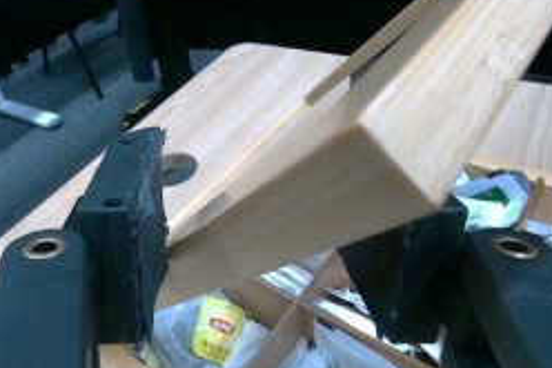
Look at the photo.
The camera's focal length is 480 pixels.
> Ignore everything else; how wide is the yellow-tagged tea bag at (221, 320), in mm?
approx. 23 mm
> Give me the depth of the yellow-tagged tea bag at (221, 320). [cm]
approx. 25.7 cm
